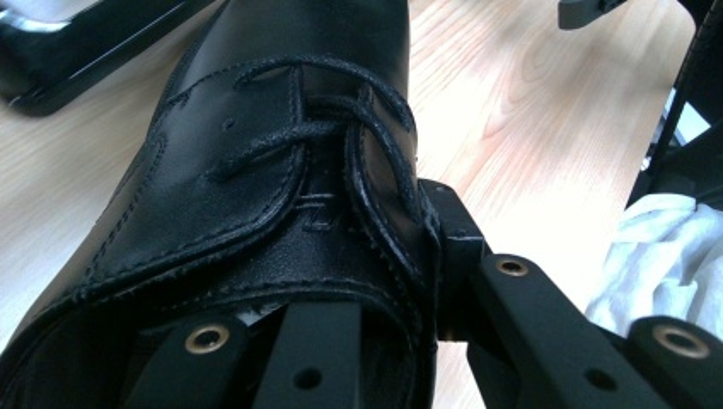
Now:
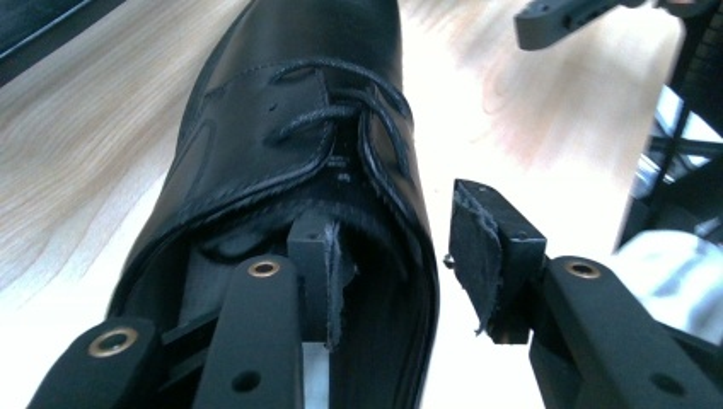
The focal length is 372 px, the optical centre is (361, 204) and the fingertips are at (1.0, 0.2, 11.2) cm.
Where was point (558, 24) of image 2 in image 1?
[593, 6]
